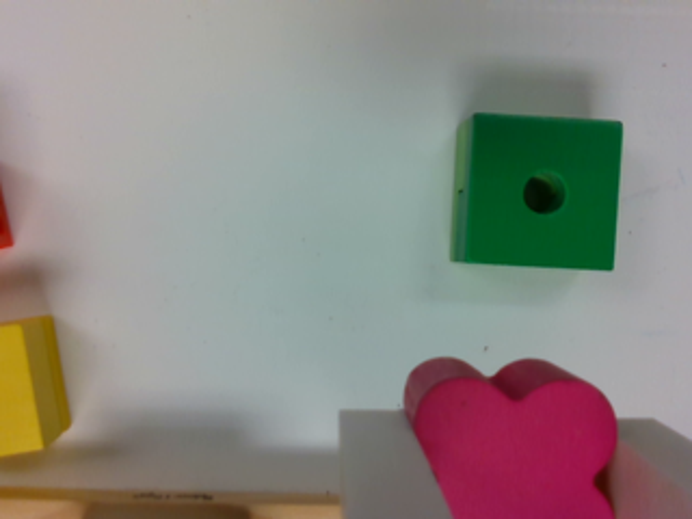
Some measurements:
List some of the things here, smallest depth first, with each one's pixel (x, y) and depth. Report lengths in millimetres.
yellow block: [33, 396]; 257 mm
red block: [5, 234]; 277 mm
green cube block: [533, 191]; 281 mm

